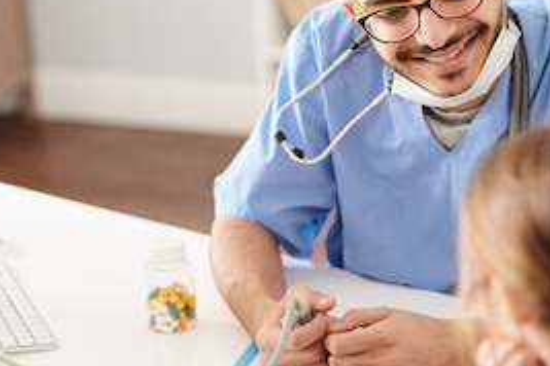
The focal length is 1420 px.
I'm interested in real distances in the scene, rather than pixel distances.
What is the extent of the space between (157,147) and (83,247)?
2469mm

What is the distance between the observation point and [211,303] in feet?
5.27

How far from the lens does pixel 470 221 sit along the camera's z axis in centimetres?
98

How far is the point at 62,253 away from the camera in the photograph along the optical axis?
5.74 feet

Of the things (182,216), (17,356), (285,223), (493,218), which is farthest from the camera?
(182,216)

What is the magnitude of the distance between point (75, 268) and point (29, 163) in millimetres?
2450

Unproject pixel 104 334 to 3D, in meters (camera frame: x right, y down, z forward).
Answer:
(-0.18, 0.16, 1.53)

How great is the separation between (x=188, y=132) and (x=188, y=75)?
6.9 inches

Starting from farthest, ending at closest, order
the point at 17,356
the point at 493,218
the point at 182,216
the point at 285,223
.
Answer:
the point at 182,216 > the point at 285,223 > the point at 17,356 > the point at 493,218

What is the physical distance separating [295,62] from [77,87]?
283 centimetres

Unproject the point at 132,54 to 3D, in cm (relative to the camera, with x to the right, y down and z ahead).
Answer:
(-43, -39, 444)

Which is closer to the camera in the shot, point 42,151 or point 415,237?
point 415,237

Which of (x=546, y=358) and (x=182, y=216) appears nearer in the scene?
(x=546, y=358)

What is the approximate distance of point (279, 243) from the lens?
1.78m

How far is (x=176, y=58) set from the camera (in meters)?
4.38

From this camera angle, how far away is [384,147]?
1713 mm

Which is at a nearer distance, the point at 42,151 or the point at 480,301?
the point at 480,301

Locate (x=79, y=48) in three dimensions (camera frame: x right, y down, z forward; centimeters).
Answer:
(-60, -41, 450)

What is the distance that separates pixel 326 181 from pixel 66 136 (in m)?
2.67

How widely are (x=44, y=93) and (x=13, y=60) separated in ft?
0.58

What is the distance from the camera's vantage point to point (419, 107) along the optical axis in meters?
1.67

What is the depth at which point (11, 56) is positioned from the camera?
4423mm

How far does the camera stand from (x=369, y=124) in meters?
1.71
